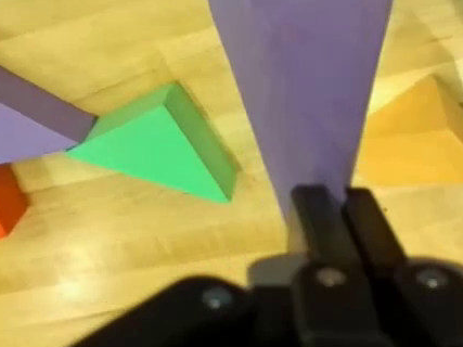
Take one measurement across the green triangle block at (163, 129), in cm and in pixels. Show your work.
Real size ≈ 5.9 cm
Endpoints: (148, 180), (177, 83)
Apparent size = sqrt((177 - 148)^2 + (180 - 83)^2) = 101 px
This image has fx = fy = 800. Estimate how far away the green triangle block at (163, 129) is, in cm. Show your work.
Distance = focal length * real size / apparent size = 800 * 5.9 / 101 = 46.7 cm
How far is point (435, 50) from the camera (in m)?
0.44
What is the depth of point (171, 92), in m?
0.46
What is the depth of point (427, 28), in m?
0.44
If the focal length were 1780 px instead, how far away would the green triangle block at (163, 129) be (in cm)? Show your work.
Distance = focal length * real size / apparent size = 1780 * 5.9 / 101 = 104.0 cm
